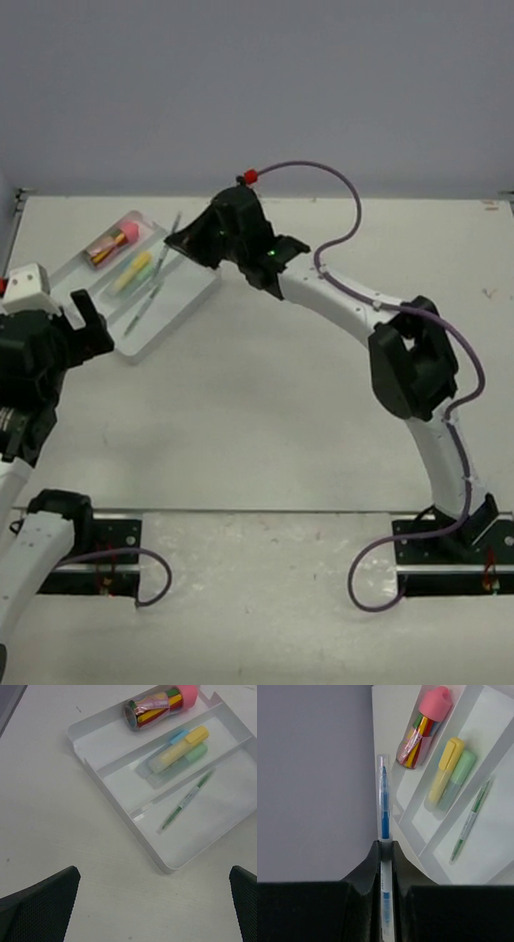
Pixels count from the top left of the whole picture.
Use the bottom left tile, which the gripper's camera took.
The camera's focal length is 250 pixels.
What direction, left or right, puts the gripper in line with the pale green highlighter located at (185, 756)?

Right.

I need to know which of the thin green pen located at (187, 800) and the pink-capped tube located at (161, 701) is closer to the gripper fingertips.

The thin green pen.

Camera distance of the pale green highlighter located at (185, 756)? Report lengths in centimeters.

Around 40.6 cm.

